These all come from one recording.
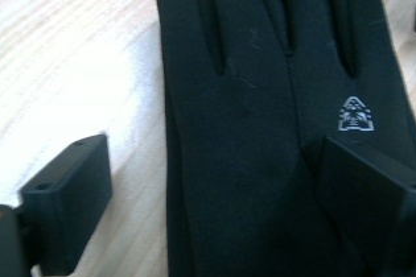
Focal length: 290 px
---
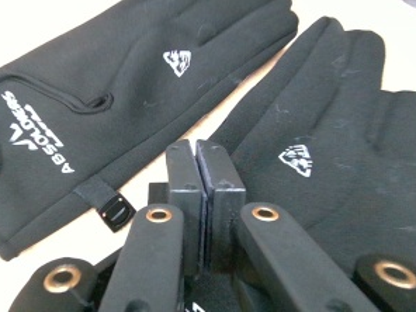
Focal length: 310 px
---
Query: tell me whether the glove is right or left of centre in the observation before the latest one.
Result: Right
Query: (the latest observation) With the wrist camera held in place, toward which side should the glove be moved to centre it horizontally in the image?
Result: Right
